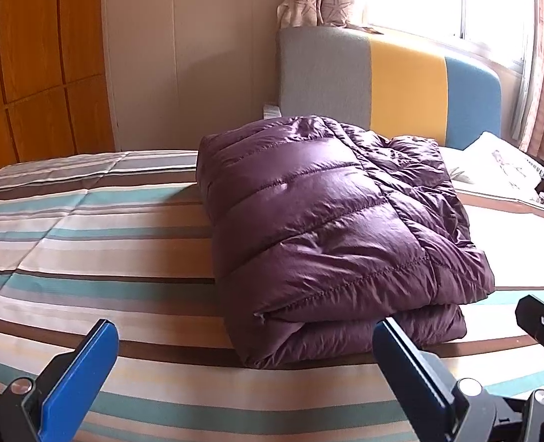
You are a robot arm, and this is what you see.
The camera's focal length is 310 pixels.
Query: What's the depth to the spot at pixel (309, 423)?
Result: It's about 6.7 in away.
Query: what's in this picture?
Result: A folded, shiny purple quilted puffer item sits on a striped bed, with blue gripper fingers in the foreground.
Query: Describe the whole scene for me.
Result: A bed with a multicolored striped cover fills most of the view, with a puffy dark purple quilted item folded in a heap on it. Behind it are a grey, yellow and blue headboard, a bright window with curtains, and wooden panels on the left. Two blue-padded gripper fingers reach in from the bottom, and neither is touching the purple item.
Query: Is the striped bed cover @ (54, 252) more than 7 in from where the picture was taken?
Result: Yep
